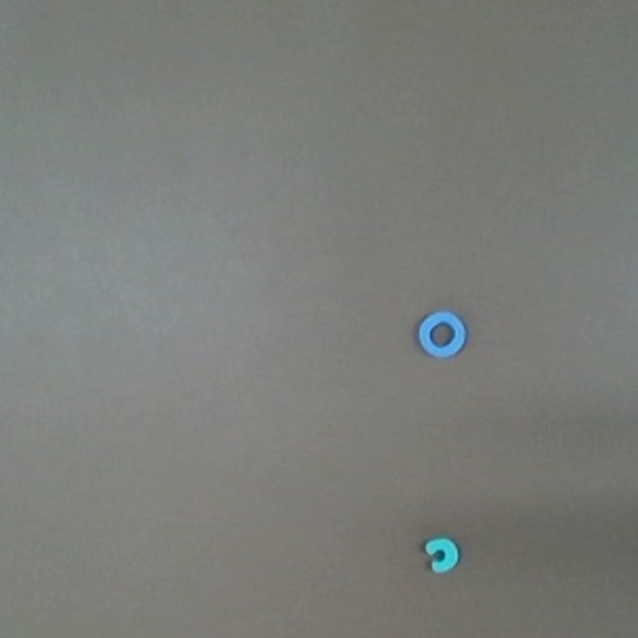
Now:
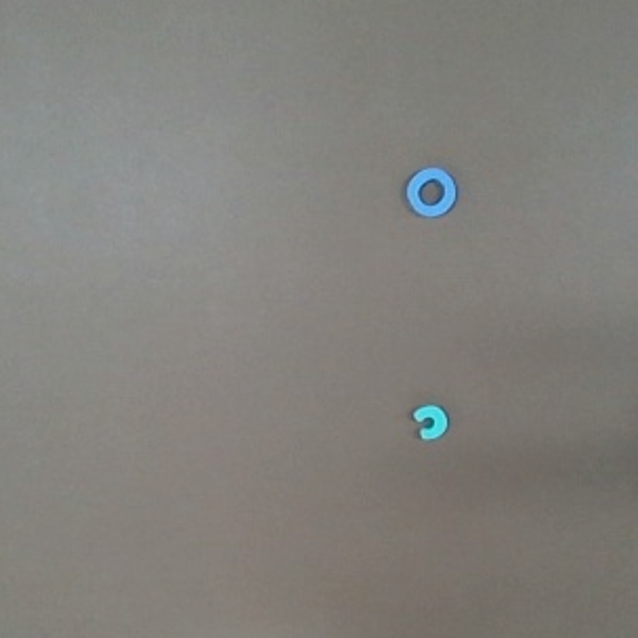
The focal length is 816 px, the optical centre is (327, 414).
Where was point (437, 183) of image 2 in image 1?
[447, 326]
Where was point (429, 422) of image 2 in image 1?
[440, 555]
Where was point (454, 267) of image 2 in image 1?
[464, 404]
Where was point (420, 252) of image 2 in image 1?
[431, 390]
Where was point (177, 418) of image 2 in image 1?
[192, 547]
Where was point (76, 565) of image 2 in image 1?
out of view
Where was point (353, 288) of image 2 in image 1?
[366, 423]
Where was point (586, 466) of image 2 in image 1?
[595, 599]
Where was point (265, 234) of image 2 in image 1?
[282, 370]
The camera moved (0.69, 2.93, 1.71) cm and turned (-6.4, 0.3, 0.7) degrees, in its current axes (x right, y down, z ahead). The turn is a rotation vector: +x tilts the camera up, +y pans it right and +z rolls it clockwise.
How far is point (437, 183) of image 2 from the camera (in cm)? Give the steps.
In image 1: (447, 326)
Lens distortion: small
With the camera's turn undone = (447, 326) rotated by (6.4, -0.3, -0.7) degrees = (443, 231)
Disparity in y = 231 - 183 = 48 px
Pixels from centre = 231 - 414 = -183 px
Depth = (focal length * move down - pixels from centre * move ahead) / disparity = (816 * 2.93 - (-183) * 1.71) / 48 = (2390.88 - (-312.93)) / 48 = 2703.81 / 48 = 56.3 cm
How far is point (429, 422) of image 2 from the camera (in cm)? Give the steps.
In image 1: (440, 555)
Lens distortion: small
With the camera's turn undone = (440, 555) rotated by (6.4, -0.3, -0.7) degrees = (435, 461)
Disparity in y = 461 - 422 = 39 px
Pixels from centre = 461 - 414 = 47 px
Depth = (focal length * move down - pixels from centre * move ahead) / disparity = (816 * 2.93 - 47 * 1.71) / 39 = (2390.88 - 80.37) / 39 = 2310.51 / 39 = 59.2 cm
